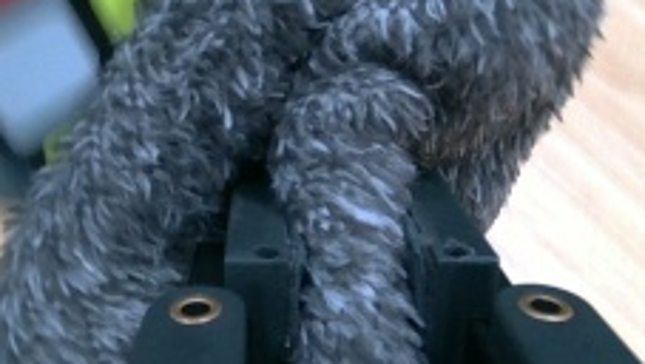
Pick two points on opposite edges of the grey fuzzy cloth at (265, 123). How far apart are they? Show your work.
Actual span ~ 7.2 cm
Edge pixels: (101, 83), (512, 184)
Apparent span = sqrt((512 - 101)**2 + (184 - 83)**2) = 423 px
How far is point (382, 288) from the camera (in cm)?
7.8
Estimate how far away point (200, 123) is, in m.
0.089
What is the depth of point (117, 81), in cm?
9.1
